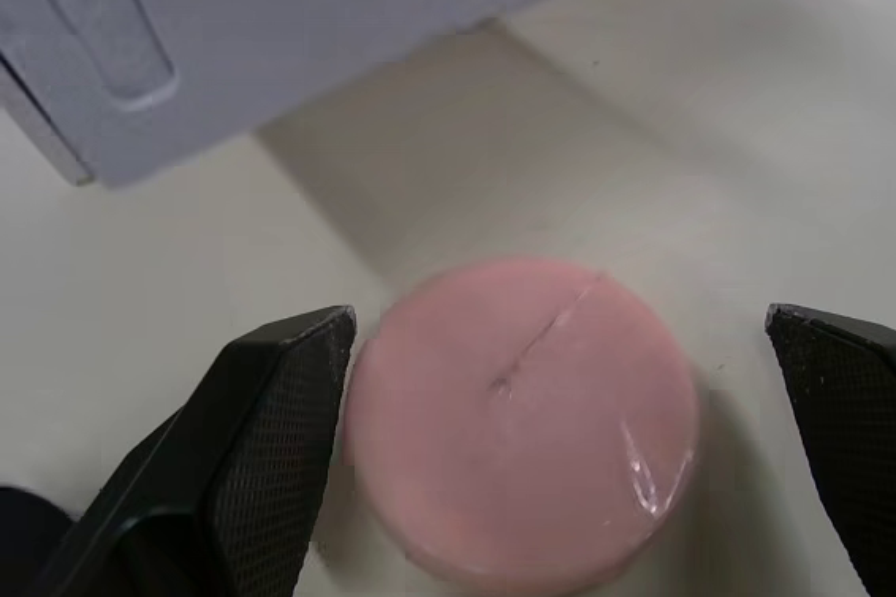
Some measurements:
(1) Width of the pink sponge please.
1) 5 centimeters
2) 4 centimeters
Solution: 1
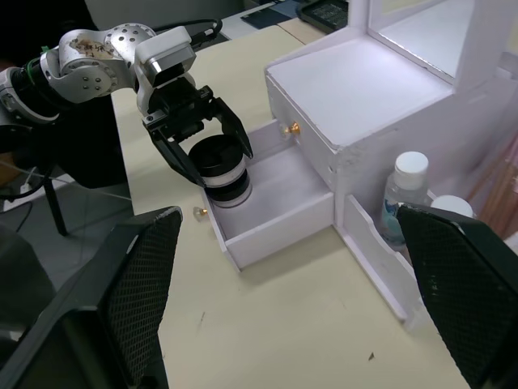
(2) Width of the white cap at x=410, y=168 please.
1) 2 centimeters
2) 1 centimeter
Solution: 1
